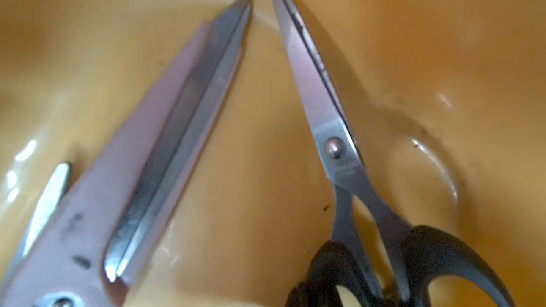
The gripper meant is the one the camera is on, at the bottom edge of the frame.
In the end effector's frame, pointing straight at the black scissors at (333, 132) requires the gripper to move up.
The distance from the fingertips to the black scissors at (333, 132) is 0.05 m.
